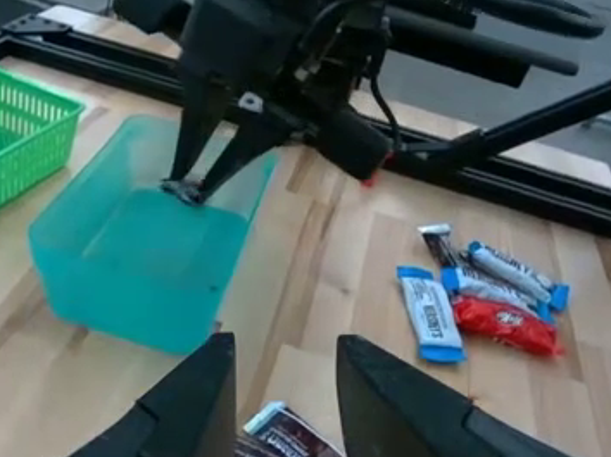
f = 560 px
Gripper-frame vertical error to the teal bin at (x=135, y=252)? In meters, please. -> 0.086 m down.
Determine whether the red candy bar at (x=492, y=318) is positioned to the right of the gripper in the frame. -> Yes.
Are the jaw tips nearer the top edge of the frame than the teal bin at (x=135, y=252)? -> No.
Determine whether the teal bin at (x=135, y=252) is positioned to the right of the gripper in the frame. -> No.
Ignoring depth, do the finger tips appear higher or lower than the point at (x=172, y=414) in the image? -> Higher.
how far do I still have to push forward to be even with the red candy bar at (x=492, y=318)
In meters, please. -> 0.285 m.
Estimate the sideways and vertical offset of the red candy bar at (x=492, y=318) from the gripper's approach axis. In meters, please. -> 0.181 m right and 0.130 m down.
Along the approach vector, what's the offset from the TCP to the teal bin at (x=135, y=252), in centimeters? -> 31.1 cm.
